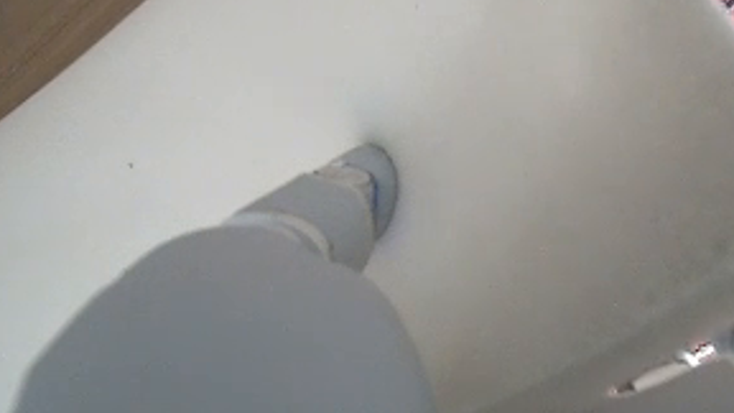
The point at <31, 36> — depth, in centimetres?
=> Looks like 40 cm.
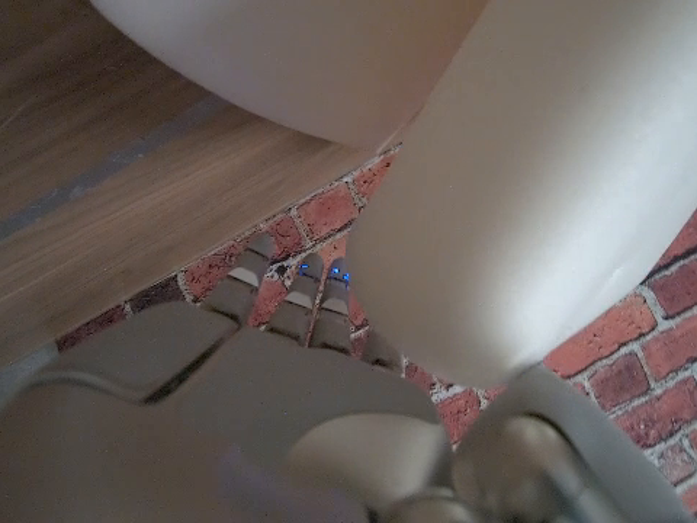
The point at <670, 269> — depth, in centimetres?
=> Looks like 47 cm.
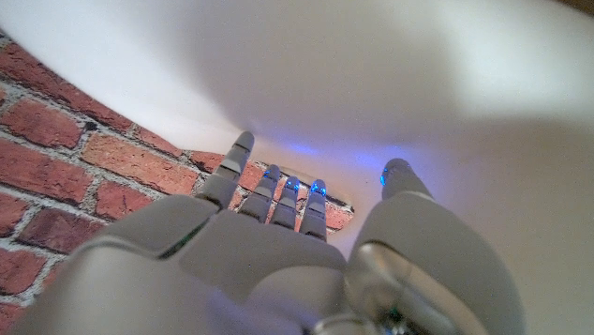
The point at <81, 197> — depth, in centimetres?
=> Looks like 37 cm.
